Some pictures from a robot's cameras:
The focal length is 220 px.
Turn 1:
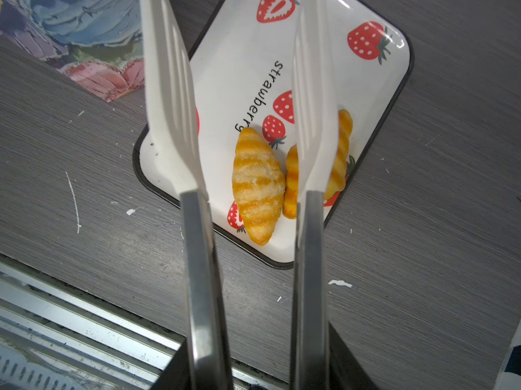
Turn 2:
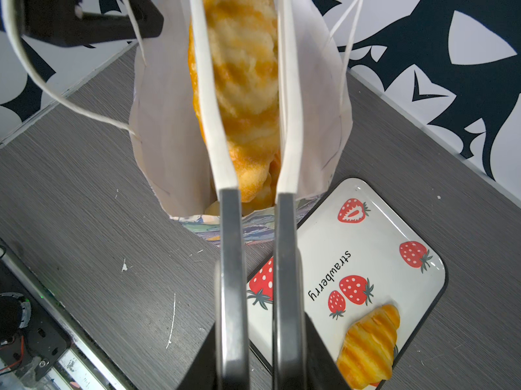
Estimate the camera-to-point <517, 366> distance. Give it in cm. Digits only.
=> 38.0
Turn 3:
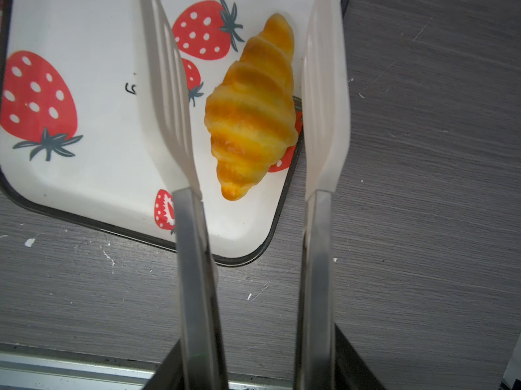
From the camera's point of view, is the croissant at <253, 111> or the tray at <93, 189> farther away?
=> tray
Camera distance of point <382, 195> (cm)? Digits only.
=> 23.5
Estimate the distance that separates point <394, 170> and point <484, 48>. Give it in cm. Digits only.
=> 13.8
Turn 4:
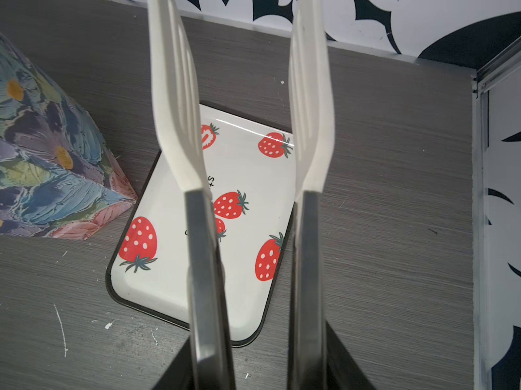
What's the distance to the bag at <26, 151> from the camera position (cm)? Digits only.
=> 21.8
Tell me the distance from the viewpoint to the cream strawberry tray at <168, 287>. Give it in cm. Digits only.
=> 36.5
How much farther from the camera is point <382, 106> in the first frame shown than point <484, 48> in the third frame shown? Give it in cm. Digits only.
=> 9.5
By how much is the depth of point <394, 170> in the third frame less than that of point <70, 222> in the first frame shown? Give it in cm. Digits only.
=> 7.1
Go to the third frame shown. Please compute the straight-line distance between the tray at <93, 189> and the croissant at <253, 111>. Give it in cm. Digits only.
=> 17.4
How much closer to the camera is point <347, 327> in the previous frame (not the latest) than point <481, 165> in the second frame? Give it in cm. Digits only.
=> 19.7
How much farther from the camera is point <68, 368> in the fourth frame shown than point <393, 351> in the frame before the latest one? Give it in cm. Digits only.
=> 8.0
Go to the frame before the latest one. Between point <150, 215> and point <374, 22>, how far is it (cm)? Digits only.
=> 28.1
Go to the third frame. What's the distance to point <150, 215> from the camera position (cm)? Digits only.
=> 22.5
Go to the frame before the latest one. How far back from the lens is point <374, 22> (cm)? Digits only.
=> 20.6
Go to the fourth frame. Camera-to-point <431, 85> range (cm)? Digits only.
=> 43.9
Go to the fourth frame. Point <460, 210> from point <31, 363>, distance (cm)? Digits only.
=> 75.9
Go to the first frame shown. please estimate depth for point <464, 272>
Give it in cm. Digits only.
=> 31.8
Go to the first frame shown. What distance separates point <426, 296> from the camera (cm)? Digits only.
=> 31.7
